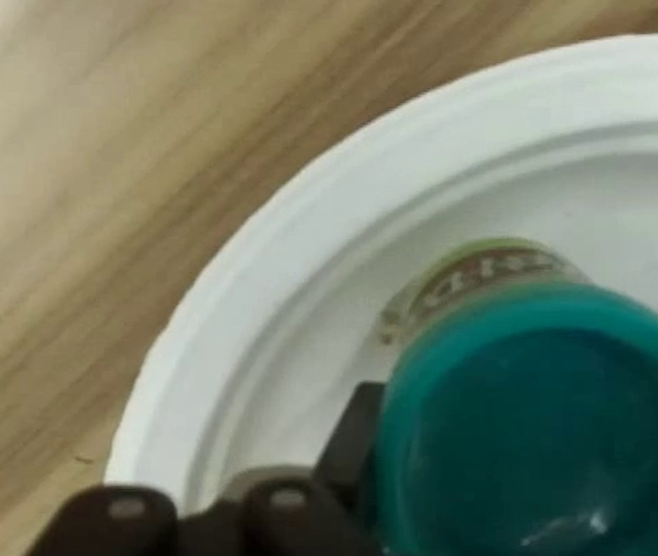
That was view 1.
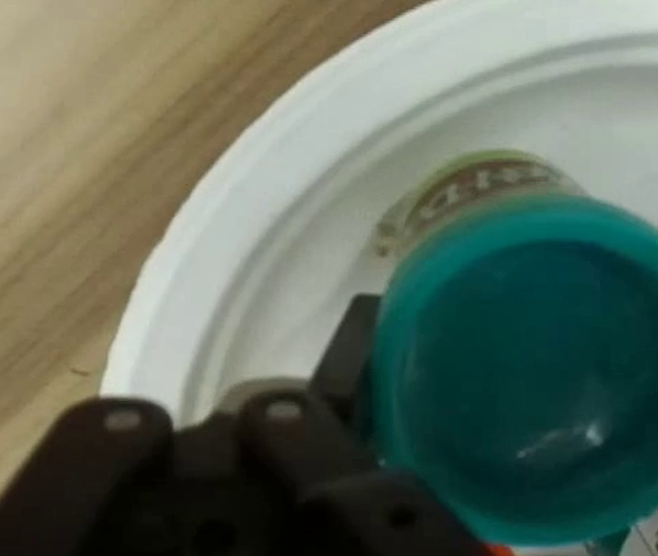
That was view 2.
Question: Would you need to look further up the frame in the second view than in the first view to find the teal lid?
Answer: yes

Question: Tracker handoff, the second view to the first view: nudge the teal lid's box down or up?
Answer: down

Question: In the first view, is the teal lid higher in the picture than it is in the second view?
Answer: no

